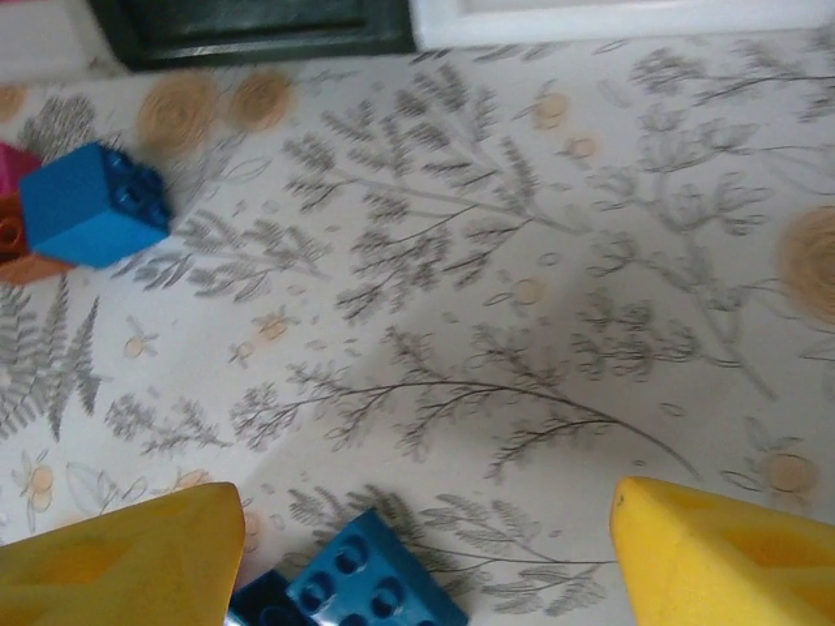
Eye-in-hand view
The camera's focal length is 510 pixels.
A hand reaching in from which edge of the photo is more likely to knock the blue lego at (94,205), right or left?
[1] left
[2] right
[1] left
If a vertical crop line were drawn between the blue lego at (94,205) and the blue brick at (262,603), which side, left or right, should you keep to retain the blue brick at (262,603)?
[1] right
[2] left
[1] right
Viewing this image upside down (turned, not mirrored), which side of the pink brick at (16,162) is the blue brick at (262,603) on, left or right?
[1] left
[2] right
[1] left
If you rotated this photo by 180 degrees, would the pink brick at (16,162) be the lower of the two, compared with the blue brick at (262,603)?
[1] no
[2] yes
[2] yes
